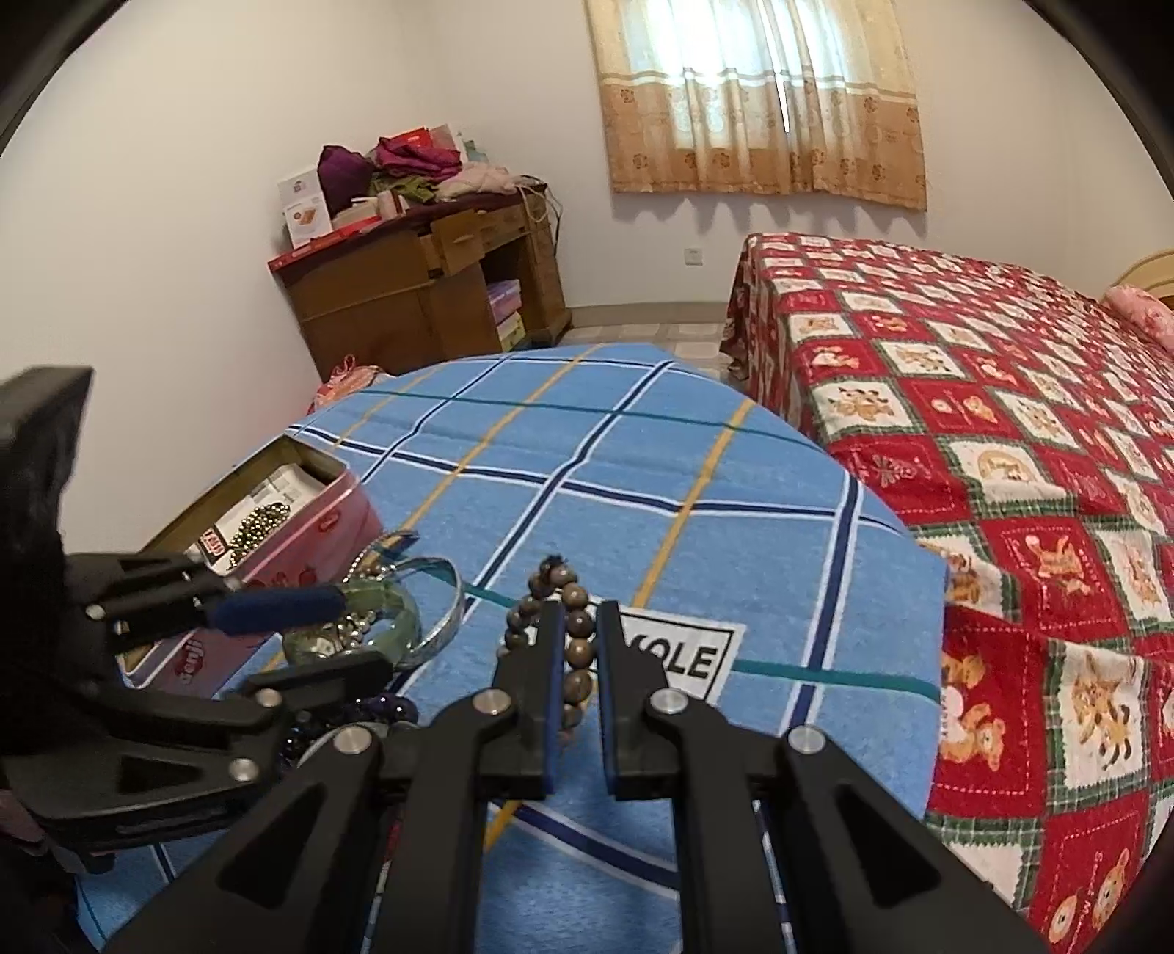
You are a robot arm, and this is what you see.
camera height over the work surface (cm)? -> 14.9
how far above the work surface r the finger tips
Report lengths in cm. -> 4.1
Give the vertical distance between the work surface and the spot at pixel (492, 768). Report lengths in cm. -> 7.9
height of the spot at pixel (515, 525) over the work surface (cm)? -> 0.0
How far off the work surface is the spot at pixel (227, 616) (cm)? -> 7.0
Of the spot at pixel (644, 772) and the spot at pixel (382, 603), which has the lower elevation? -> spot at pixel (382, 603)
